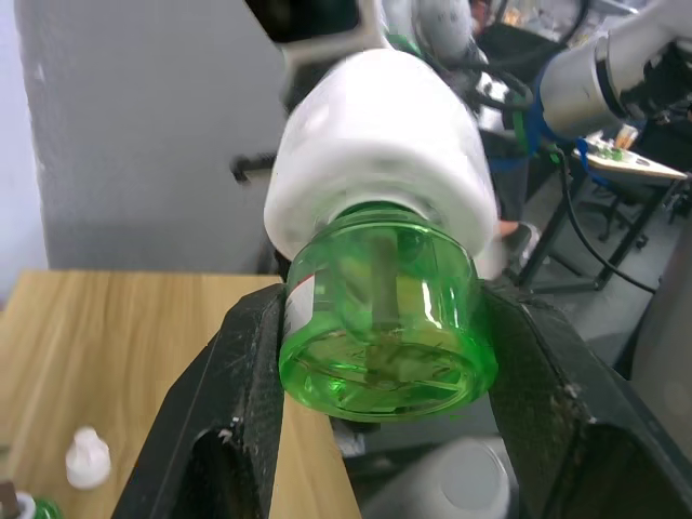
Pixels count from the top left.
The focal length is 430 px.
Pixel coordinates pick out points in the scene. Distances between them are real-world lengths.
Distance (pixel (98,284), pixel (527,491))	0.510 m
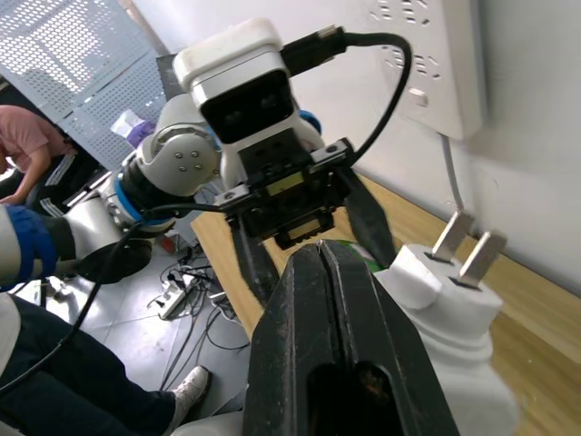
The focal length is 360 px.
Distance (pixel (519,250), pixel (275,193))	0.329 m
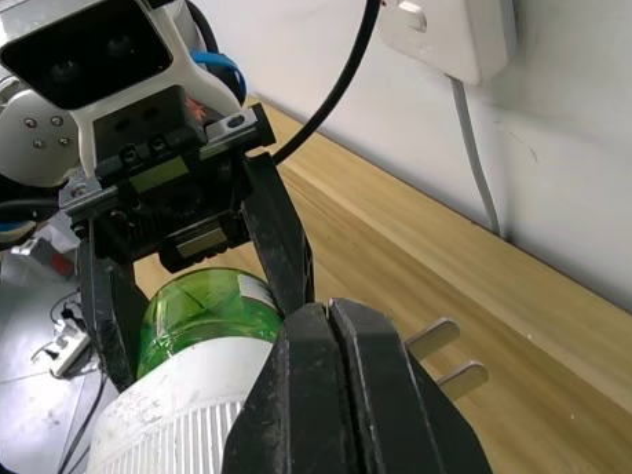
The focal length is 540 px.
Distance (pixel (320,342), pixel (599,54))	0.245 m
